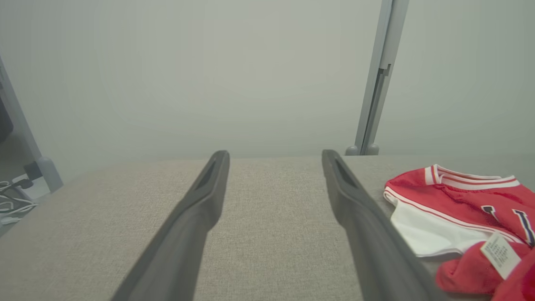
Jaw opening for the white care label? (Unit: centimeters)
Maybe 3.0 centimeters.

